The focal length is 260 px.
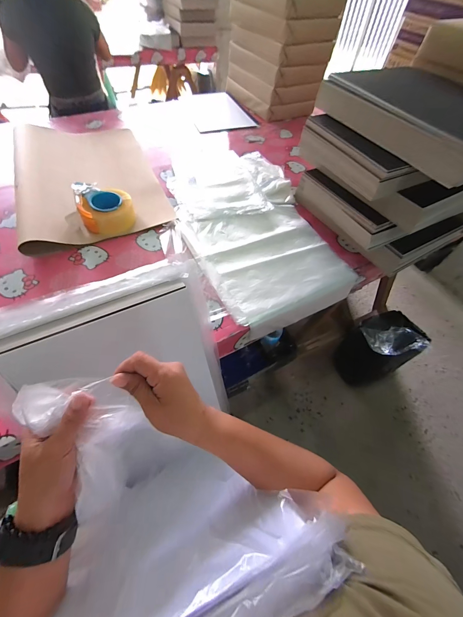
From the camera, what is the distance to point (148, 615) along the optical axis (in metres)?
0.197

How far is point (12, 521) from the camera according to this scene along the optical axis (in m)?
0.235

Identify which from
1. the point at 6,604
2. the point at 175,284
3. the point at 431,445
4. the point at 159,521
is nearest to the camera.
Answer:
the point at 6,604

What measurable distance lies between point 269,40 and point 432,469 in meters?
1.874

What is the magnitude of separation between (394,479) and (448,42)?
1.514m

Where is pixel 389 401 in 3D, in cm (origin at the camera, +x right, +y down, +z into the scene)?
(78.5, 46.1, 129.5)

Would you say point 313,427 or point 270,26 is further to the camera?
point 313,427

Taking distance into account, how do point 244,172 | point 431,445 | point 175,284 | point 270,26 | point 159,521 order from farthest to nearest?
point 431,445 > point 270,26 > point 244,172 > point 175,284 > point 159,521

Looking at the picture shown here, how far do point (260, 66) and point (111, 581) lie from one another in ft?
4.924

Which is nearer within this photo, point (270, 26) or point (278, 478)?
point (278, 478)

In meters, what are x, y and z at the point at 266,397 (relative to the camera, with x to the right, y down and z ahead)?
(0.175, 0.441, 1.299)

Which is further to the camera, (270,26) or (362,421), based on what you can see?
(362,421)

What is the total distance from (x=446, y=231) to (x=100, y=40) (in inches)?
70.64

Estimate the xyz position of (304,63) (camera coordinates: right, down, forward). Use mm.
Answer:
(286, -956, 1017)

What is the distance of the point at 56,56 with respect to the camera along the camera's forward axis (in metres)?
1.239

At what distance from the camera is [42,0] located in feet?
3.506

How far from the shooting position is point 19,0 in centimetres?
104.9

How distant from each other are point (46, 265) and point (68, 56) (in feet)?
4.357

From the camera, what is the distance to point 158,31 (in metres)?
1.596

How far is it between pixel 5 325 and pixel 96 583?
0.307 metres

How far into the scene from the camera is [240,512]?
0.286 metres

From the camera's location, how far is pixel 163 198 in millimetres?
772

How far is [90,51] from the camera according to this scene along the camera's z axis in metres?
1.258
